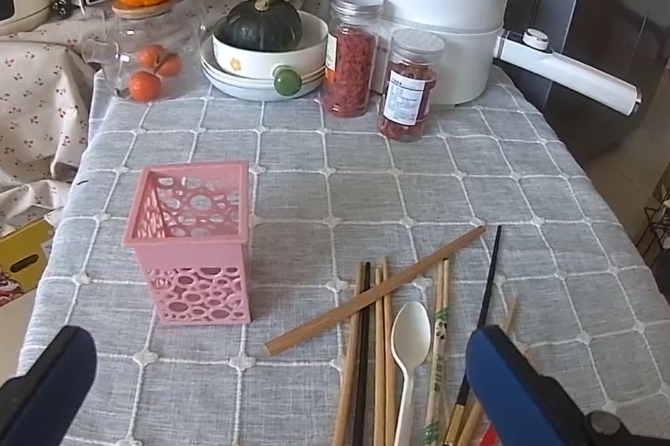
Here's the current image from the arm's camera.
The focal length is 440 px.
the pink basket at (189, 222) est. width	8 centimeters
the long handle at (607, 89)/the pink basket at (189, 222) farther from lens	The long handle
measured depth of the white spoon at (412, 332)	31 centimeters
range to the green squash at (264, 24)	50 centimeters
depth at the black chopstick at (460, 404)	27 centimeters
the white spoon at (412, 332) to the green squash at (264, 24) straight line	39 centimeters
